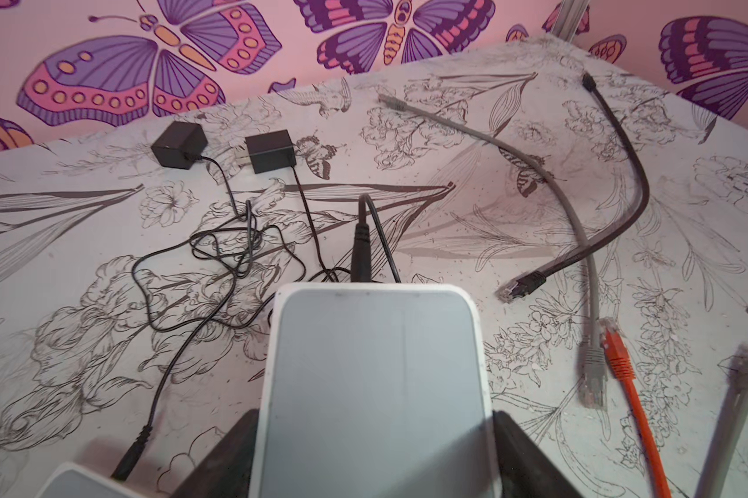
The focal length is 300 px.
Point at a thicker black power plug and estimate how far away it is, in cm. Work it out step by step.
Location: (180, 144)
Endpoints: (162, 166), (199, 124)
Size in the image = sqrt((199 - 162)^2 + (166 - 124)^2) = 56 px
Actual size: about 6.1 cm
Distance from the camera = focal length * actual size / size in the image = 300 * 6.1 / 56 = 32.7 cm
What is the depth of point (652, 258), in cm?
29.0
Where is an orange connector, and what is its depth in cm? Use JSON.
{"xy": [613, 345], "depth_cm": 22.4}
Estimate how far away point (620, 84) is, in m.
0.501
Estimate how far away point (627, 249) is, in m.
0.296
